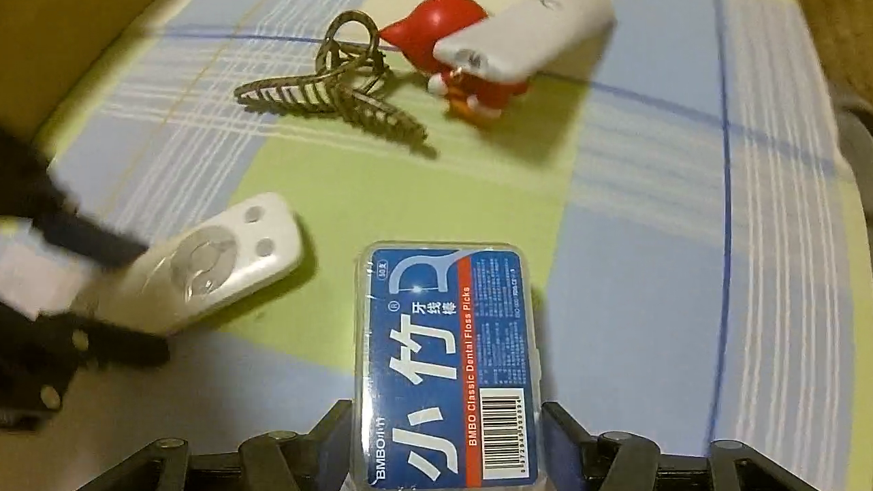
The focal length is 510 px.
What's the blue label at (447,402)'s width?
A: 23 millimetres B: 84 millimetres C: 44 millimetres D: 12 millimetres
C
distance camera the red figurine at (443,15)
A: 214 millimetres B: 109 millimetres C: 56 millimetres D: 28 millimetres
A
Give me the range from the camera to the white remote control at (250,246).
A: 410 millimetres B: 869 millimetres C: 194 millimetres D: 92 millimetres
C
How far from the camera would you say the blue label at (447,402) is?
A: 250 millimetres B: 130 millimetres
B
